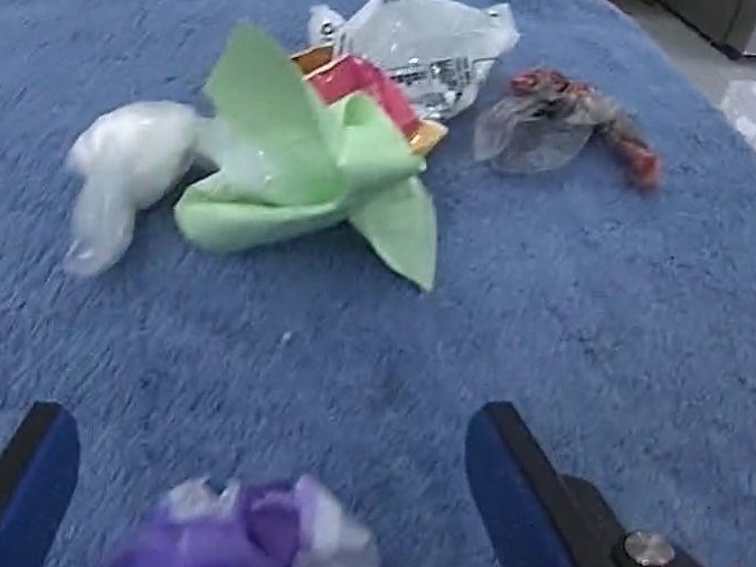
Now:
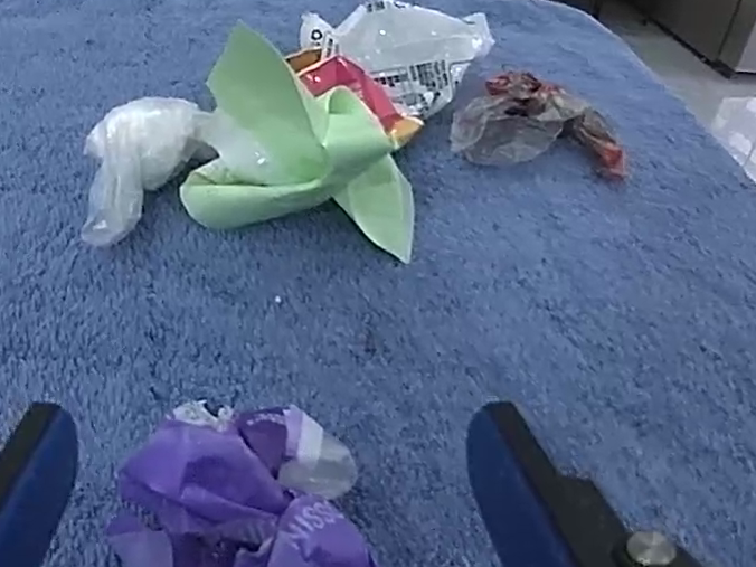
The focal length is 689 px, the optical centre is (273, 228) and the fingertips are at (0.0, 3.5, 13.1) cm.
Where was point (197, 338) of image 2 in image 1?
[196, 384]
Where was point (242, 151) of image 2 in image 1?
[245, 165]
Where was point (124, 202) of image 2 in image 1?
[113, 225]
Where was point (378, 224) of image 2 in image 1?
[397, 246]
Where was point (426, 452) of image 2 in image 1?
[452, 514]
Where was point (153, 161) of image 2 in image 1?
[146, 177]
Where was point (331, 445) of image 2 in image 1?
[349, 528]
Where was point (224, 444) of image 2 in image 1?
[227, 549]
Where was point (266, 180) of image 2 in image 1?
[273, 199]
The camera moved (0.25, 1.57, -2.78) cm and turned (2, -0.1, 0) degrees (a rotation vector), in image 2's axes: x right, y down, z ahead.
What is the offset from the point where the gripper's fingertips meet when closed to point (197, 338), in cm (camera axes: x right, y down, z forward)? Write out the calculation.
Same point in image 1: (196, 384)
Lens distortion: small
With the camera's turn undone = (196, 384) rotated by (-2, 0.1, 0) degrees = (197, 409)
Parallax in y = 409 - 338 = 71 px
Pixels from centre = 409 - 228 = 181 px
Depth = (focal length * move down - pixels from centre * move ahead) / parallax = (689 * 1.57 - 181 * (-2.78)) / 71 = (1081.73 - (-503.18)) / 71 = 1584.91 / 71 = 22.3 cm
Right of the camera = (x - centre x) * depth / focal length = (197 - 273) * 22.3 / 689 = -2.5 cm
Down from the camera = (y - centre y) * depth / focal length = (338 - 228) * 22.3 / 689 = 3.6 cm
Offset = (right, down, depth) - fingertips = (-2.5, 3.6, 22.3) - (0.0, 3.5, 13.1) = (-2.5, 0.1, 9.2) cm
Between the fingers? no
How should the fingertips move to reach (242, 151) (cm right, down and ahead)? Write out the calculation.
Same point in image 1: (245, 165)
Lens distortion: small
With the camera's turn undone = (245, 165) rotated by (-2, 0.1, 0) degrees = (246, 189)
Parallax in y = 189 - 151 = 38 px
Pixels from centre = 189 - 228 = -39 px
Depth = (focal length * move down - pixels from centre * move ahead) / parallax = (689 * 1.57 - (-39) * (-2.78)) / 38 = (1081.73 - 108.42) / 38 = 973.31 / 38 = 25.6 cm
Right of the camera = (x - centre x) * depth / focal length = (242 - 273) * 25.6 / 689 = -1.2 cm
Down from the camera = (y - centre y) * depth / focal length = (151 - 228) * 25.6 / 689 = -2.9 cm
Offset = (right, down, depth) - fingertips = (-1.2, -2.9, 25.6) - (0.0, 3.5, 13.1) = (-1.2, -6.4, 12.5) cm
Between the fingers? no
